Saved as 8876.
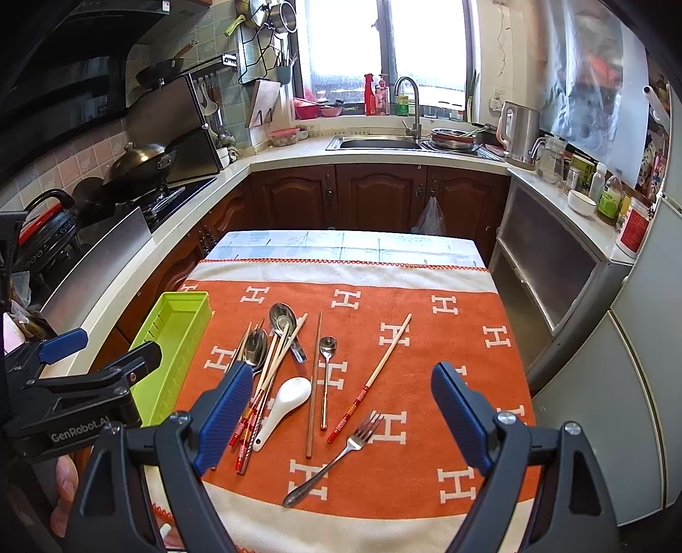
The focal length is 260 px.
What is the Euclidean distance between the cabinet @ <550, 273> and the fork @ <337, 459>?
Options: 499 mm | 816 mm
816 mm
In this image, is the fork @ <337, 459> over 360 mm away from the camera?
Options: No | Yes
No
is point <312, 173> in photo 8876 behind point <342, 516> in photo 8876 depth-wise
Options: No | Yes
Yes
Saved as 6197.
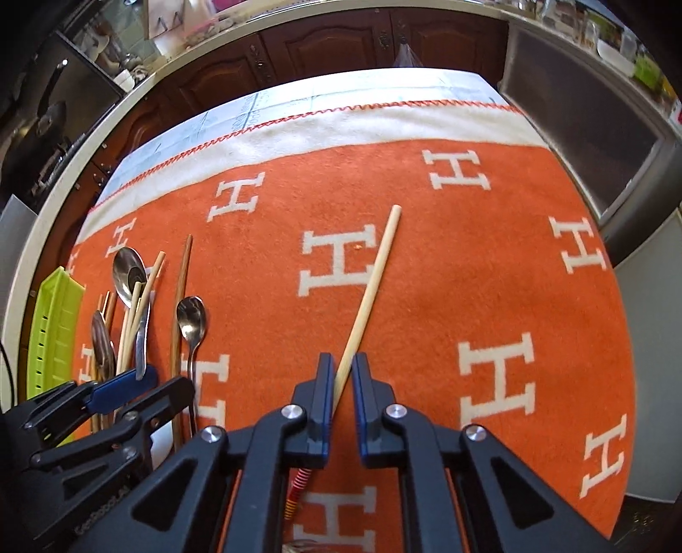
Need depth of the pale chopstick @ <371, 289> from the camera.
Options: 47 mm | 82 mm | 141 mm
141 mm
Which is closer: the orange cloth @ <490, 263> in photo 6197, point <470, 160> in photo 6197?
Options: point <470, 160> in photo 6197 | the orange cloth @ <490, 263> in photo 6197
the orange cloth @ <490, 263> in photo 6197
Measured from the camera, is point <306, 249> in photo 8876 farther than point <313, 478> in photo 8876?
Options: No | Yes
Yes
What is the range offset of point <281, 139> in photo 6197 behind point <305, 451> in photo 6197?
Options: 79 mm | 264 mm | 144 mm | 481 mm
144 mm
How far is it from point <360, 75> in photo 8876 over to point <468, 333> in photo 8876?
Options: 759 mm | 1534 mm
1534 mm
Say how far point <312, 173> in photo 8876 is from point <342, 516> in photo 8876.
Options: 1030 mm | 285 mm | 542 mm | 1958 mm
1030 mm
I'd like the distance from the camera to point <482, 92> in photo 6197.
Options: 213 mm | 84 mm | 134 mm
213 mm
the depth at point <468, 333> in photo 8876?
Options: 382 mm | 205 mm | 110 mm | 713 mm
382 mm
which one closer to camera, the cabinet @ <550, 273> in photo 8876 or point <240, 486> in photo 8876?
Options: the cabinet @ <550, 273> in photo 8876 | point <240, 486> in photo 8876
point <240, 486> in photo 8876
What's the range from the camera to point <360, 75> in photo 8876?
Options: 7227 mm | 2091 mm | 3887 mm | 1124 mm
1124 mm
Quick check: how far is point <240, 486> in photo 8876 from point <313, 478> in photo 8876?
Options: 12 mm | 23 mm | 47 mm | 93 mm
93 mm
